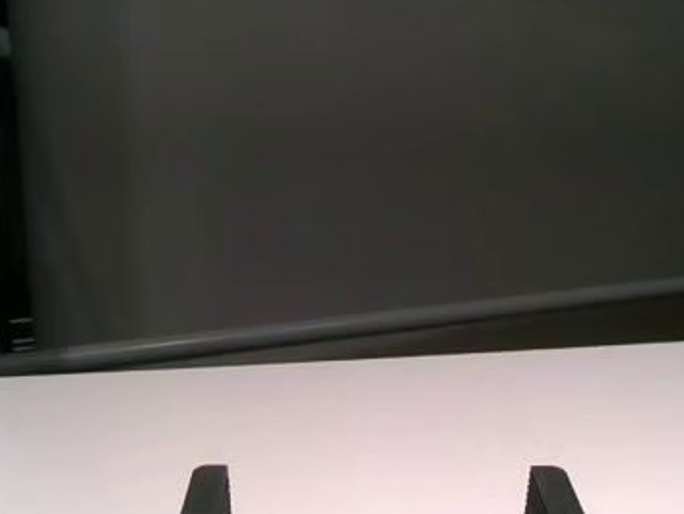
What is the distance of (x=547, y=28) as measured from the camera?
934 mm

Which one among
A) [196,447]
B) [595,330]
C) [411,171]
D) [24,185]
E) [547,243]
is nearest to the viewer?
[196,447]

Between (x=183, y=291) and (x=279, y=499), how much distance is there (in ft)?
1.913

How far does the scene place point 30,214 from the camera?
825mm

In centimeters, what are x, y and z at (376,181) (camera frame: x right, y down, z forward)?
(4.2, -9.1, 92.7)

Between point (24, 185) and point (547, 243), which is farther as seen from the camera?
point (547, 243)

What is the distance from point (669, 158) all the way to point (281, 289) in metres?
0.595

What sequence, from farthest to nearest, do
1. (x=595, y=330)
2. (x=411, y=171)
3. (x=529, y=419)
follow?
(x=595, y=330) → (x=411, y=171) → (x=529, y=419)

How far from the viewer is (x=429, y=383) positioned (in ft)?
1.439

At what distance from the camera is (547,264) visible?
1082mm

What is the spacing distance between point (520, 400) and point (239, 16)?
538mm

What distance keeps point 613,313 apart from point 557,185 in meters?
0.239

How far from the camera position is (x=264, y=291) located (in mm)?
930

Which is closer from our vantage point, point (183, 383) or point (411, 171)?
point (183, 383)

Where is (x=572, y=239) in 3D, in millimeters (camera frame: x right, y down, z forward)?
(328, -24, 1082)

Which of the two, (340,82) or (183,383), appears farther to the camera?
(340,82)

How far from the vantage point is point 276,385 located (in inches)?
16.78

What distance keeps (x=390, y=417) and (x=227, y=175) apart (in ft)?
1.679

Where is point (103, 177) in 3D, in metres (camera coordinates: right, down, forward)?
(-0.255, -0.085, 0.815)

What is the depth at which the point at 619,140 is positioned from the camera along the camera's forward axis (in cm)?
104.5

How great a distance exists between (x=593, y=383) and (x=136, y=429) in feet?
0.865

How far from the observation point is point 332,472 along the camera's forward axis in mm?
355

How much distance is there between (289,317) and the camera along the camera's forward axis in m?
0.957
